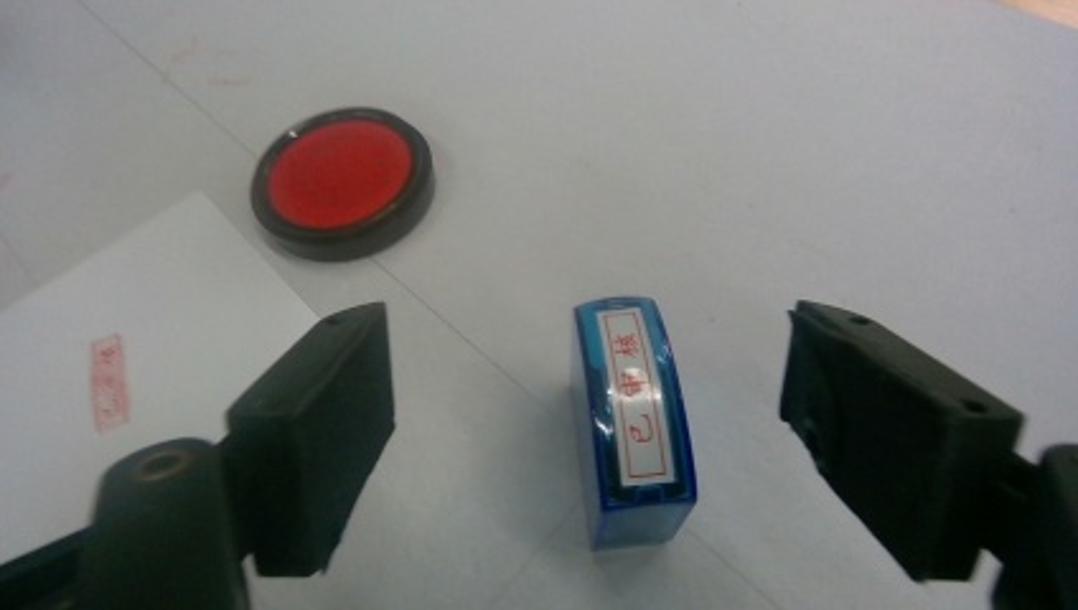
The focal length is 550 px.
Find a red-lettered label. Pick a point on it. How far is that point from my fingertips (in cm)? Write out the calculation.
Where the fingertips would meet: at (581, 336), depth: about 11.2 cm
Red-lettered label: at (644, 466), depth: about 10.8 cm
Forward = object depth - fingertip depth = 10.8 - 11.2 = -0.4 cm
Right of the fingertips: about 1.2 cm
Down from the fingertips: about 2.5 cm
Distance = sqrt(forward^2 + right^2 + down^2) = sqrt((-0.4)^2 + 1.2^2 + 2.5^2) = 2.8 cm
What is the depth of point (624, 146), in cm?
22.7
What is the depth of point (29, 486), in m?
0.167
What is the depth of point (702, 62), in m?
0.252
